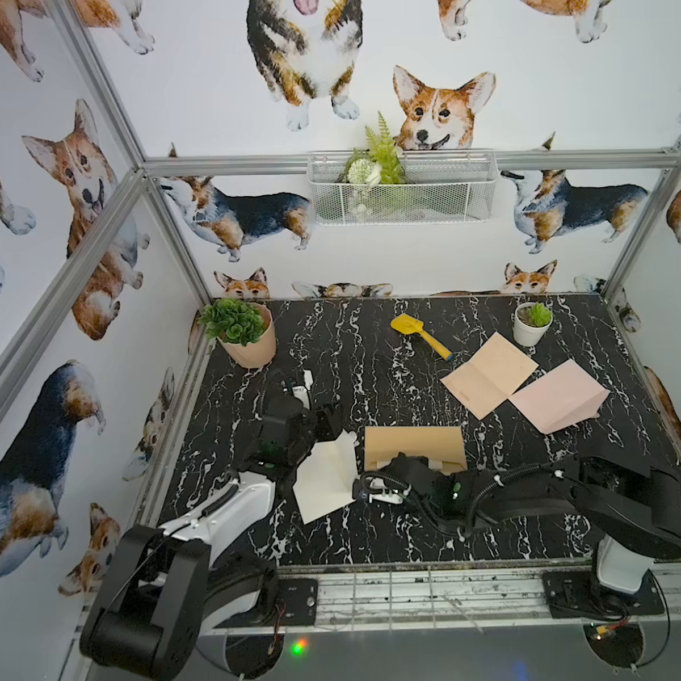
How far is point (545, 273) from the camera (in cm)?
123.2
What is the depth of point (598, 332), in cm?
116.2
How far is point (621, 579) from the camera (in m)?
0.609
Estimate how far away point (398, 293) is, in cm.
127.7
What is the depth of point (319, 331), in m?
1.174
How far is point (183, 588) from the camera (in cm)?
41.9
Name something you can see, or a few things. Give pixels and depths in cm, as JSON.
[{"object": "small plant in white pot", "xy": [531, 319], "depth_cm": 106.1}, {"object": "green plant in terracotta pot", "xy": [244, 331], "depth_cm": 96.0}, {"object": "yellow toy shovel", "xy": [407, 325], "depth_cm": 115.1}, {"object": "aluminium front rail", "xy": [413, 598], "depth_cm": 76.6}]
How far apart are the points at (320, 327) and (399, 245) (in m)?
0.313
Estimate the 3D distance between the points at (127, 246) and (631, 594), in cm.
110.6
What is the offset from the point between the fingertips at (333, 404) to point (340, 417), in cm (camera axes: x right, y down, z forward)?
1.9, 1.7, -4.6
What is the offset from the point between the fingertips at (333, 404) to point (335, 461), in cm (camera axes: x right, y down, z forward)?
-0.2, 13.2, 4.3
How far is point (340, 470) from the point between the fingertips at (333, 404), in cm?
14.2
